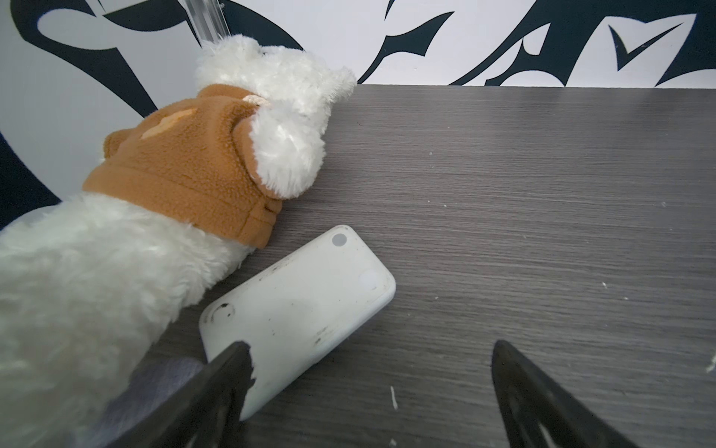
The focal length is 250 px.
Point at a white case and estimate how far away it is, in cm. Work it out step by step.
Position in the image: (299, 307)
Endpoints: (258, 274), (324, 356)
Size in pixels = sqrt((324 - 258)**2 + (356 - 274)**2) = 105 px
True size ~ 6.3 cm
Distance = focal length * true size / size in pixels = 250 * 6.3 / 105 = 15.0 cm
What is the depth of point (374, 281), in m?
0.155
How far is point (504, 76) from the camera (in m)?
0.384
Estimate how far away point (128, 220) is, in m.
0.123
